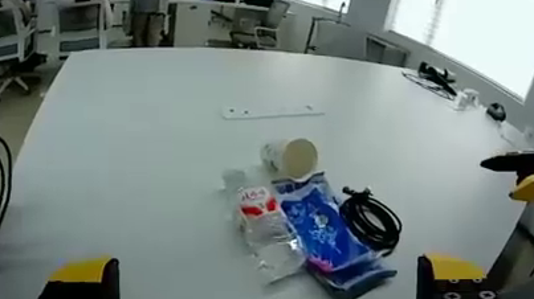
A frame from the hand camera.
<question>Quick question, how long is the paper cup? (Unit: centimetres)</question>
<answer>9.2 cm.</answer>
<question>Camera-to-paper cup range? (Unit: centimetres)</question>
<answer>42.4 cm.</answer>
